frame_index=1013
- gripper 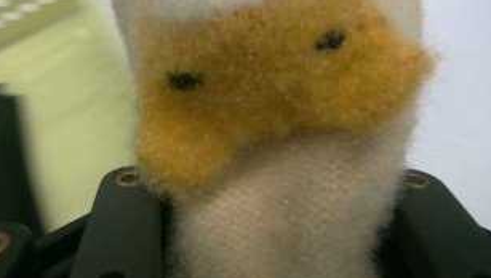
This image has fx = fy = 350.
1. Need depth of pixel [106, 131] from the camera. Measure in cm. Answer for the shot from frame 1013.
25.0 centimeters
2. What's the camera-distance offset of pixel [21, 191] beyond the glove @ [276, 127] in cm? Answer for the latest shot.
15.5 centimeters
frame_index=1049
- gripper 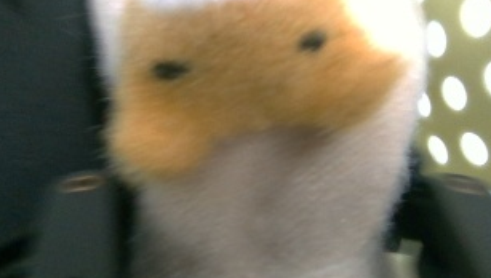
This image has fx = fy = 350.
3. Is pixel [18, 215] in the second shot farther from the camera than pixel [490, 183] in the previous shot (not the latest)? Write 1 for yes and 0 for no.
0
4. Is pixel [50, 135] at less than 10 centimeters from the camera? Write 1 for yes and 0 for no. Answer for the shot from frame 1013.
0
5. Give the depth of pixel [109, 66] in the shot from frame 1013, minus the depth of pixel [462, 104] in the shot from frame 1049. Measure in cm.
17.9 centimeters
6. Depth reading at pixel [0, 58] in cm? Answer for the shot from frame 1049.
9.8 centimeters
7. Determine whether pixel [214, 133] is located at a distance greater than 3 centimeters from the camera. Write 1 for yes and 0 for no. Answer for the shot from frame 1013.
1
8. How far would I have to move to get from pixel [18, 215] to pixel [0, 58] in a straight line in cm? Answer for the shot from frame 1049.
4.8 centimeters
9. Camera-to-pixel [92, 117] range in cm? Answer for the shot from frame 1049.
8.5 centimeters
